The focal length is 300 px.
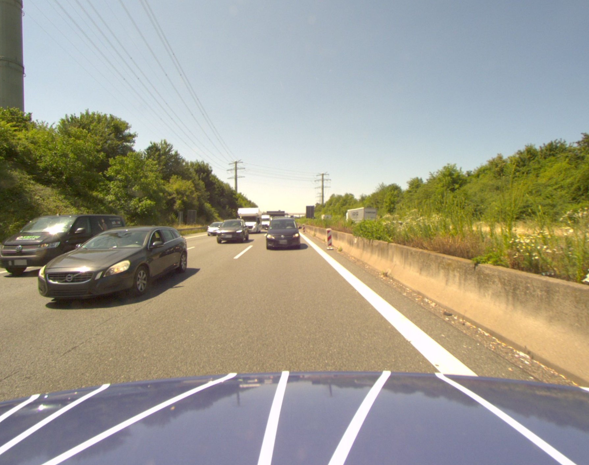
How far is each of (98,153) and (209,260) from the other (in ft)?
83.4

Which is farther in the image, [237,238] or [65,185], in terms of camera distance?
[65,185]

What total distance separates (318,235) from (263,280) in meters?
16.5

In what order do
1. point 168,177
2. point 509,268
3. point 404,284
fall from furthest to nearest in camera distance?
point 168,177 → point 404,284 → point 509,268

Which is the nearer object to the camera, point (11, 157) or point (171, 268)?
point (171, 268)

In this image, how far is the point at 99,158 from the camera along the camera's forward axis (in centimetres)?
2912

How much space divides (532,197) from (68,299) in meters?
36.8

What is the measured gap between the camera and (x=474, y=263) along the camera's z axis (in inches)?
183

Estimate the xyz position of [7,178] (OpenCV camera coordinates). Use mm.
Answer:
(-21618, -4062, 21654)

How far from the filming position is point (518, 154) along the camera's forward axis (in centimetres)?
3870

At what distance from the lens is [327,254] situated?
544 inches

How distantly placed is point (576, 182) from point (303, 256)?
29.4 meters

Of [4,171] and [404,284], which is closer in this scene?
[404,284]

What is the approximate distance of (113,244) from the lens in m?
7.31

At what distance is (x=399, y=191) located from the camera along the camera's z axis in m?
76.7

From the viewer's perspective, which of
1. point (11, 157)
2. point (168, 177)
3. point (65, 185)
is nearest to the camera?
point (11, 157)

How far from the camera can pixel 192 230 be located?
41.4 metres

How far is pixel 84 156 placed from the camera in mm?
28837

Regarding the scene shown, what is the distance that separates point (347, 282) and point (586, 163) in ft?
104

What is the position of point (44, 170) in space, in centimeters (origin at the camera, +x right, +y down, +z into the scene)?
(-2401, -591, 2777)

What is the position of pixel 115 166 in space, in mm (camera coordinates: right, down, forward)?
(-19687, -7170, 31885)

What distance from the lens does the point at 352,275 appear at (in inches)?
339

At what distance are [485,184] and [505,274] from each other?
44.6m
